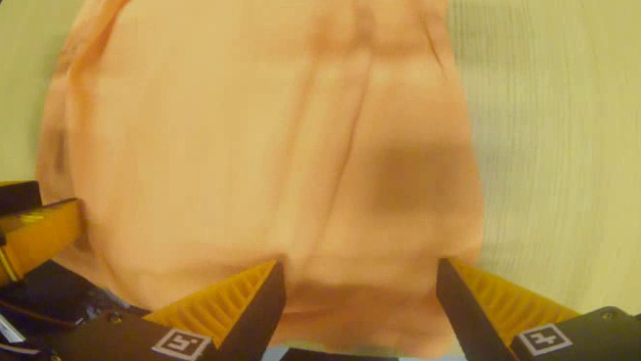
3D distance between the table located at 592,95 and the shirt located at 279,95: 7.1 inches
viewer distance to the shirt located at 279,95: 6.0 inches
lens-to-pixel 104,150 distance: 6.8 inches
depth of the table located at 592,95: 4.9 inches
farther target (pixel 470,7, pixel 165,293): pixel 165,293
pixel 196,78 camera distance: 6.2 inches
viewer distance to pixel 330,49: 5.8 inches
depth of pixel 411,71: 5.6 inches
